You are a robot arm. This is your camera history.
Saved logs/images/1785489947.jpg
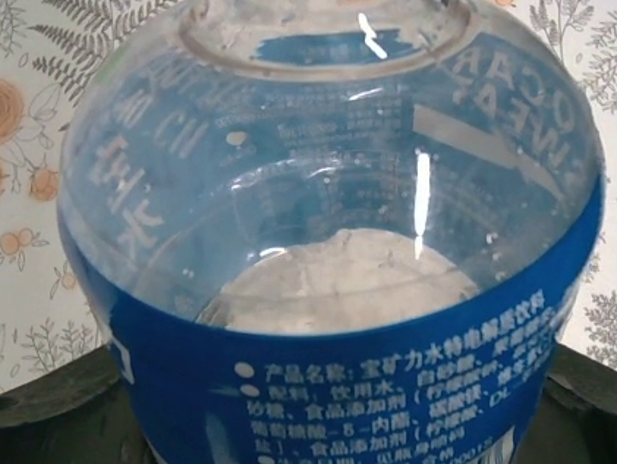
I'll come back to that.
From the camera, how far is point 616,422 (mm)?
62 millimetres
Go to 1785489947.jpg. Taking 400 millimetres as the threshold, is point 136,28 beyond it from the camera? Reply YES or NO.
NO
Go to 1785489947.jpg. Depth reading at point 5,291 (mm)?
333 millimetres
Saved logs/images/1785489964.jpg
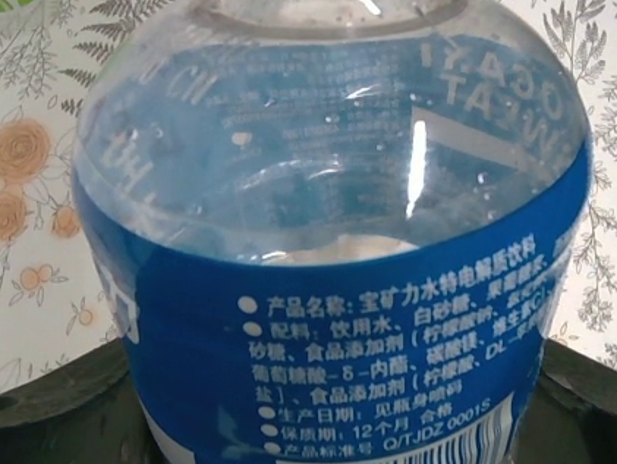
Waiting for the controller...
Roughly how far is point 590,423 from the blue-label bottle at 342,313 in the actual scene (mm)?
34 millimetres
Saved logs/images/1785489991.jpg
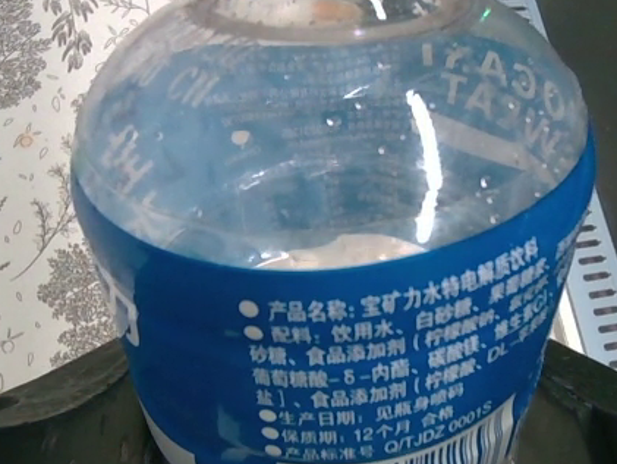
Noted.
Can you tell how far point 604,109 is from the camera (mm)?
403 millimetres
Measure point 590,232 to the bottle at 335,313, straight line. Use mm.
371 millimetres
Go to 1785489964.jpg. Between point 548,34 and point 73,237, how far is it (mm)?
305 millimetres
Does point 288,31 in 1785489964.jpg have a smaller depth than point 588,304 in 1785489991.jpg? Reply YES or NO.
YES
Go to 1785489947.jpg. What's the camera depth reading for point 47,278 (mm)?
331 millimetres
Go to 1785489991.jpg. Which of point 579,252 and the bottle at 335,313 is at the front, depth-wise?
the bottle at 335,313
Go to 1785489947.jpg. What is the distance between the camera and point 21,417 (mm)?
70 millimetres
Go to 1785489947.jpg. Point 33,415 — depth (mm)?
71 millimetres
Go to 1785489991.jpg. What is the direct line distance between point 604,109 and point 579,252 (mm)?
115 millimetres
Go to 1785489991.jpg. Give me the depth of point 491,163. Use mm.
54 millimetres
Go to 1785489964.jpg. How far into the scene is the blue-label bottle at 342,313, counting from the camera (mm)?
53 millimetres
